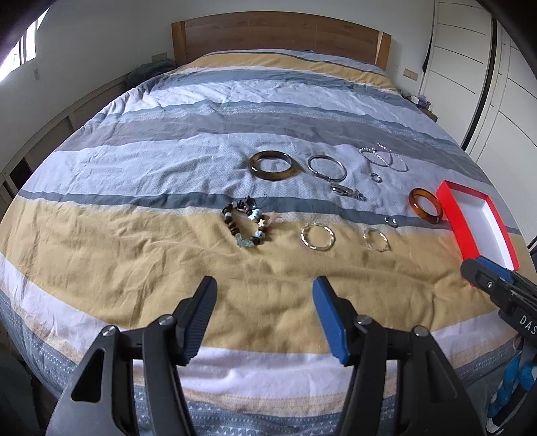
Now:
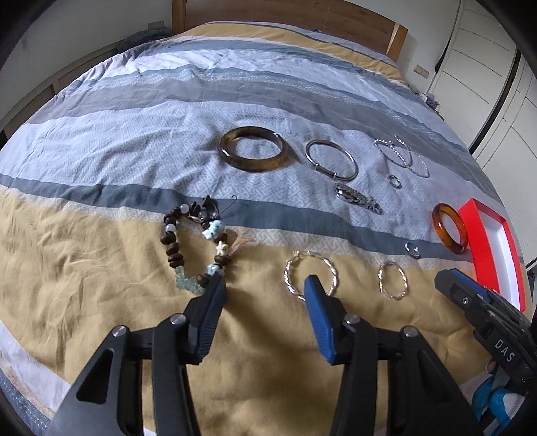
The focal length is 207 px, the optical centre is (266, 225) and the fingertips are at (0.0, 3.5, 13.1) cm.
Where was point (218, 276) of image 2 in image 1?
[262, 237]
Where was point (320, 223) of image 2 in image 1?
[320, 206]
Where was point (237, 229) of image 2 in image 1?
[269, 214]
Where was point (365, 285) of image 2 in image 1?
[354, 241]
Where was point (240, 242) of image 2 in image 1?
[272, 220]
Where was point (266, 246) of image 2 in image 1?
[288, 222]
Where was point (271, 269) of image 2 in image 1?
[292, 233]
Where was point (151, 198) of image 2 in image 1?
[209, 200]
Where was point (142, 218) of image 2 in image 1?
[206, 212]
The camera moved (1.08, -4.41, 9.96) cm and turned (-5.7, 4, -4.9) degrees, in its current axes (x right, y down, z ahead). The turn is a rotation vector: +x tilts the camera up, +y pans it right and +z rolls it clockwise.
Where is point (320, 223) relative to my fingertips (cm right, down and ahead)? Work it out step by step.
In image 1: (320, 206)
Lens distortion: small
Corrected for the turn = (320, 206) rotated by (5.7, -4, 4.9) degrees = (308, 190)
Shift in y = 190 − 223 = -33 px
Pixels from centre = 190 − 225 = -35 px
Depth = (focal length × move down − pixels from centre × move ahead) ÷ shift = (207 × (-4.41) − (-35) × 9.96) ÷ (-33) = (-912.87 − (-348.6)) ÷ (-33) = -564.27 ÷ (-33) = 17.1 cm
Right of the camera = (x − centre x) × depth ÷ focal length = (320 − 266) × 17.1 ÷ 207 = 4.5 cm
Down from the camera = (y − centre y) × depth ÷ focal length = (223 − 225) × 17.1 ÷ 207 = -0.2 cm
Offset = (right, down, depth) − fingertips = (4.5, -0.2, 17.1) − (0.0, 3.5, 13.1) = (4.5, -3.7, 4.0) cm
Between the fingers? no
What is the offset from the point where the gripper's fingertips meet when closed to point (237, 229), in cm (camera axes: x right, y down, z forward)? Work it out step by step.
In image 1: (269, 214)
Lens distortion: small
Corrected for the turn = (269, 214) rotated by (5.7, -4, 4.9) degrees = (256, 193)
Shift in y = 193 − 229 = -36 px
Pixels from centre = 193 − 225 = -32 px
Depth = (focal length × move down − pixels from centre × move ahead) ÷ shift = (207 × (-4.41) − (-32) × 9.96) ÷ (-36) = (-912.87 − (-318.72)) ÷ (-36) = -594.15 ÷ (-36) = 16.5 cm
Right of the camera = (x − centre x) × depth ÷ focal length = (237 − 266) × 16.5 ÷ 207 = -2.3 cm
Down from the camera = (y − centre y) × depth ÷ focal length = (229 − 225) × 16.5 ÷ 207 = 0.3 cm
Offset = (right, down, depth) − fingertips = (-2.3, 0.3, 16.5) − (0.0, 3.5, 13.1) = (-2.3, -3.2, 3.4) cm
Between the fingers? no
